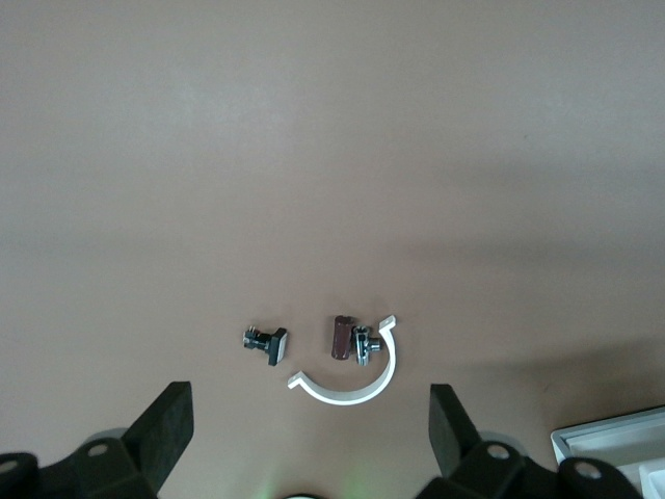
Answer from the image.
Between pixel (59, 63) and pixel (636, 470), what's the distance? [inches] Approximately 38.0in.
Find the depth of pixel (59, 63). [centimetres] Approximately 54.1cm.
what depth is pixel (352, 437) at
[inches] Approximately 26.6in.
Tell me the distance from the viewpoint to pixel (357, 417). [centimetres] Approximately 66.4cm.
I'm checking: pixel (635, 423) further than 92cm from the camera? No.
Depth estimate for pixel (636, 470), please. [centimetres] Approximately 55.3cm.
